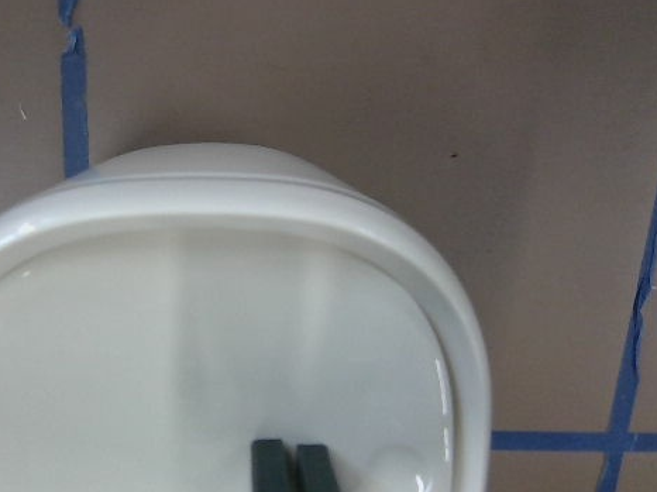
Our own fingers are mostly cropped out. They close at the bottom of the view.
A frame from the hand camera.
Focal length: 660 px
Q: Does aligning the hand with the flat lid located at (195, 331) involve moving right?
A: no
